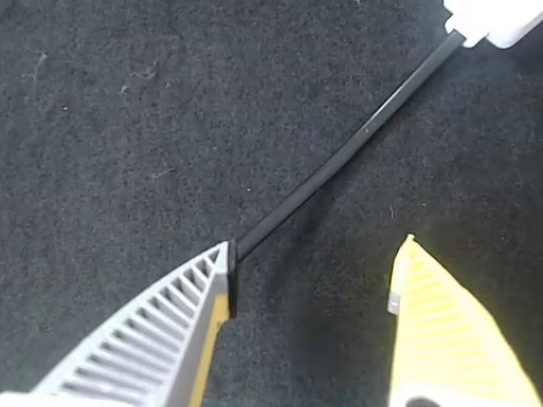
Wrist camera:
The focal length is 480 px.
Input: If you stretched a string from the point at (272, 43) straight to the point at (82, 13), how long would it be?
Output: 0.074 m.
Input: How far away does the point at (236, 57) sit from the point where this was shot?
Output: 0.165 m.
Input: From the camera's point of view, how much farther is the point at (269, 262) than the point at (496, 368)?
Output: 0.070 m.
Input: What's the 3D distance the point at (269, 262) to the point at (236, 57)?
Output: 0.071 m.
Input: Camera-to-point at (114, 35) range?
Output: 0.173 m.
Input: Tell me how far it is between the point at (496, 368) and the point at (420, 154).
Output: 0.082 m.
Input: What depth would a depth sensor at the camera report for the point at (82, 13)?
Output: 0.176 m.
